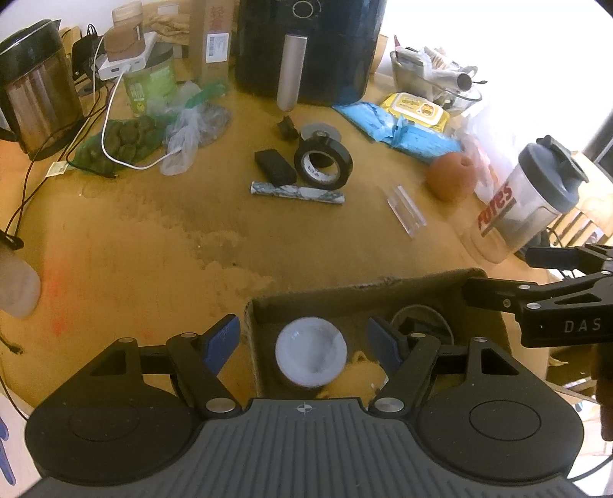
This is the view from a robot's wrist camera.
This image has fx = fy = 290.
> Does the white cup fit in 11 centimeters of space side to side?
yes
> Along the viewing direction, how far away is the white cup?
20.2 centimeters
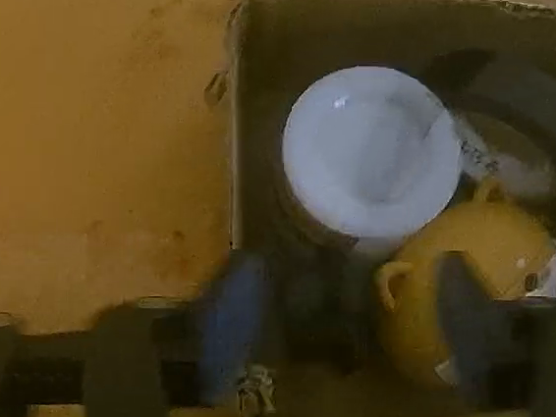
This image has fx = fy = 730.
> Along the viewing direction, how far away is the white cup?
21.4 centimeters
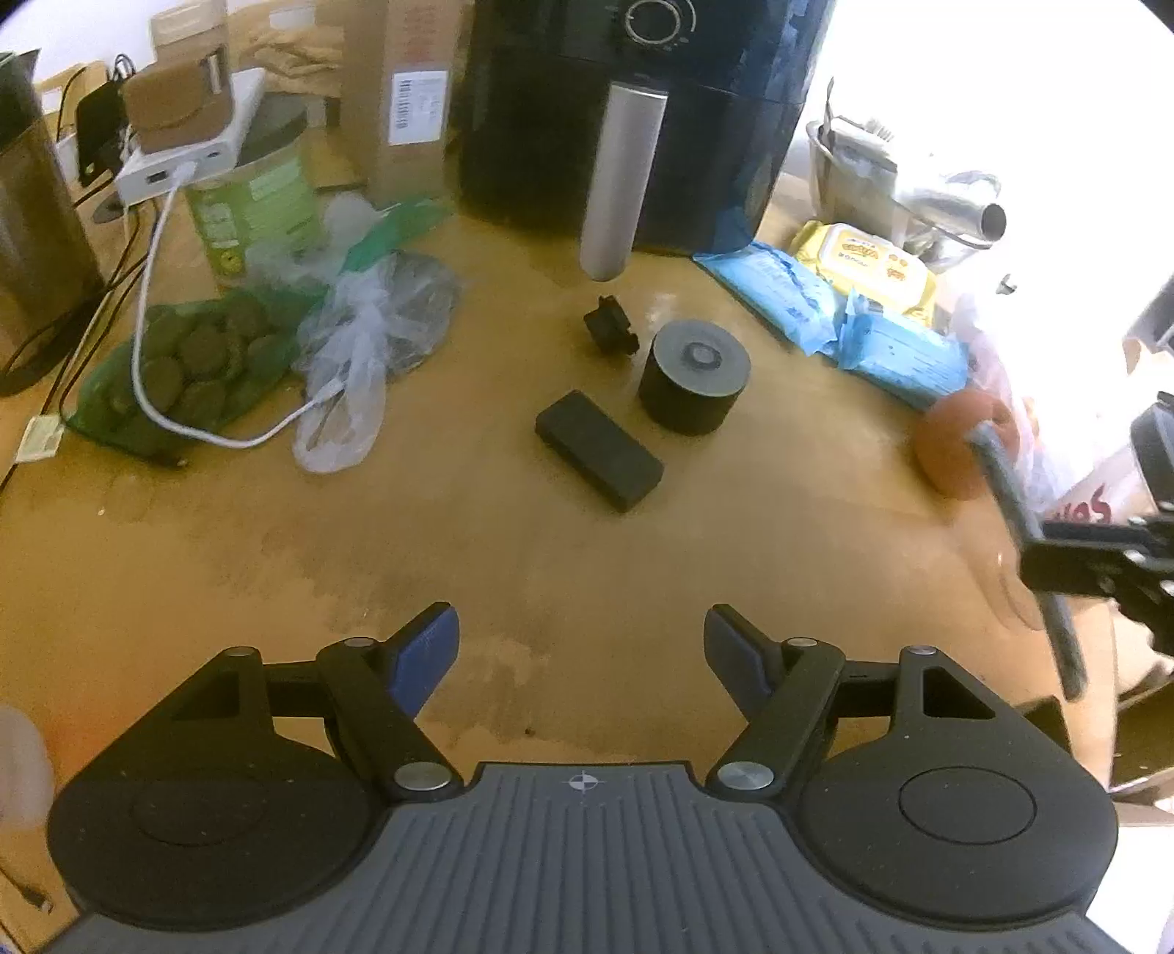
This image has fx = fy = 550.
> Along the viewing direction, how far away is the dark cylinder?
28.4 centimeters
